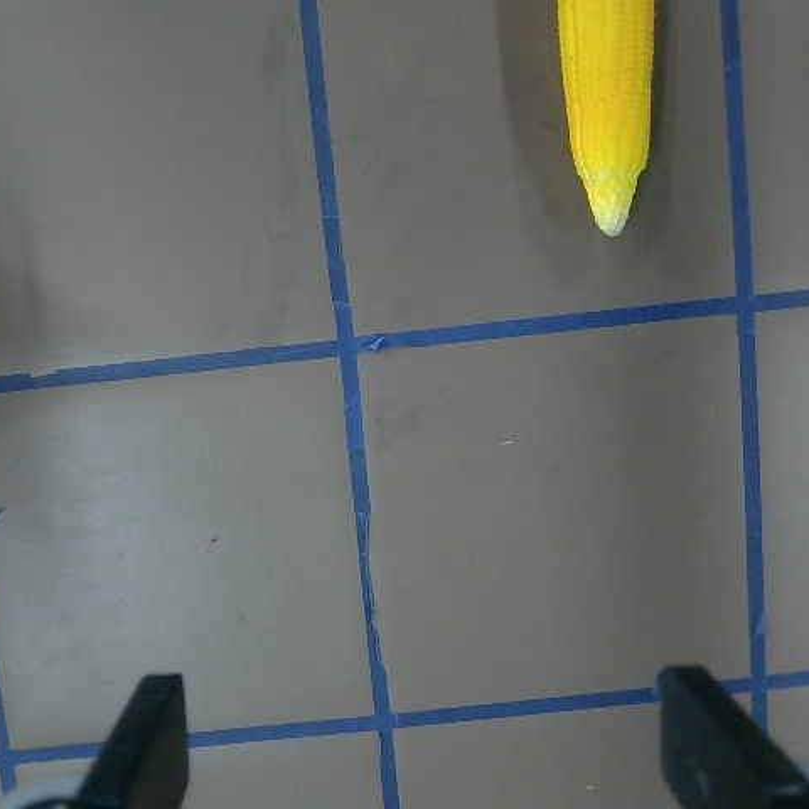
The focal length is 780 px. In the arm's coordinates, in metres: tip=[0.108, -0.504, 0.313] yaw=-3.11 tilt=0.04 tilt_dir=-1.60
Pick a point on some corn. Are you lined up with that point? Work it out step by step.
Corn: at (605, 34)
Where the gripper would land: (384, 470)
Offset right in the image: about 0.115 m
Offset up in the image: about 0.231 m
Image right, in the arm's axes = (cos(yaw), sin(yaw)) = (cos(-3.11), sin(-3.11)) = (-1.000, -0.032)
Image up, in the arm's axes = (-sin(yaw), cos(yaw)) = (0.032, -1.000)
Move = offset right * image right + offset up * image up = 0.115 * (-1.000, -0.032) + 0.231 * (0.032, -1.000) = (-0.108, -0.235) m
New position = tip + move = (0.108, -0.504) + (-0.108, -0.235) = (0.000, -0.739) m
Length of the move = sqrt((-0.108)^2 + (-0.235)^2) = 0.259 m
Lined up (within 0.02 m)? 0.259 >= 0.02, so no
